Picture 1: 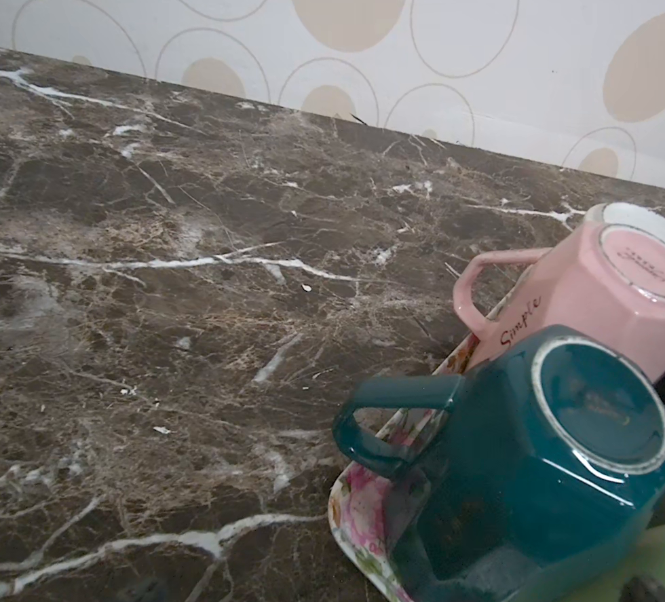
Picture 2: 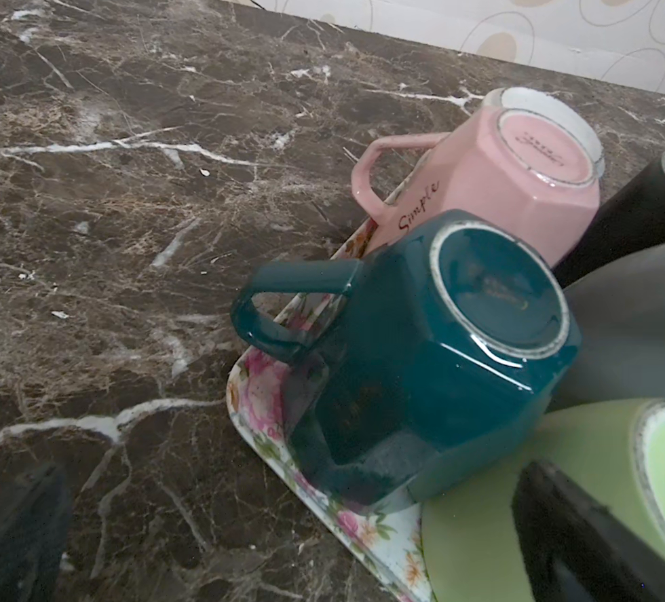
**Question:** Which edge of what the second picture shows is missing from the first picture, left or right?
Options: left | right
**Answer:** right

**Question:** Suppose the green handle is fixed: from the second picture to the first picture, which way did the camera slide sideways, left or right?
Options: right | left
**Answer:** left

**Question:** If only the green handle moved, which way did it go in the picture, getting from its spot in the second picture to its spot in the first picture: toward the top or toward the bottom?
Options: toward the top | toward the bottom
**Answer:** toward the bottom

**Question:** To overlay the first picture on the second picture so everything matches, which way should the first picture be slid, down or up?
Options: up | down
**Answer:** up

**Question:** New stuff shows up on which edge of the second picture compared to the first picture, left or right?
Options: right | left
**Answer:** right

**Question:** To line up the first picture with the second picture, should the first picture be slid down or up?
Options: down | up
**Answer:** up

